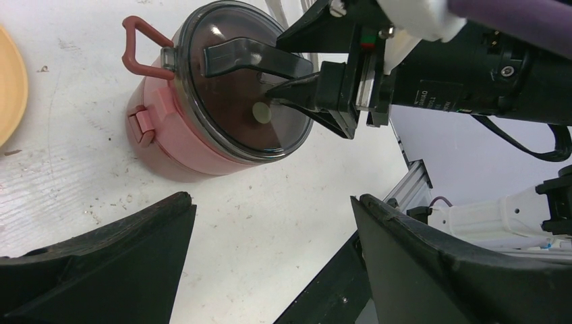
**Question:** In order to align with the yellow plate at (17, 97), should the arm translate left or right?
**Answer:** left

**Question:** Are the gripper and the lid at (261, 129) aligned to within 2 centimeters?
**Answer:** no

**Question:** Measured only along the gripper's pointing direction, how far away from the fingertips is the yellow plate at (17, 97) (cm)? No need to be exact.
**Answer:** approximately 14 centimeters

